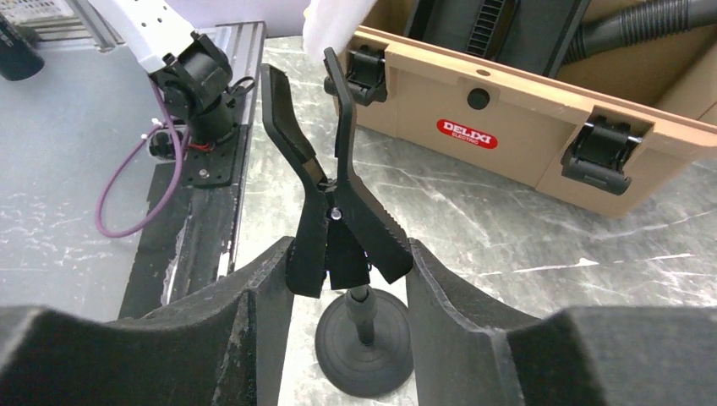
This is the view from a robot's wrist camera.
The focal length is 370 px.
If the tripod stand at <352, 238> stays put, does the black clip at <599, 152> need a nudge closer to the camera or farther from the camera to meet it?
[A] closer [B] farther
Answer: [A]
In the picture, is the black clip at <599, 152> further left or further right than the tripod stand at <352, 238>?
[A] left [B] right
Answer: [B]
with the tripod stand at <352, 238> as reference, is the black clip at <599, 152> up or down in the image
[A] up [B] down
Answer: [A]
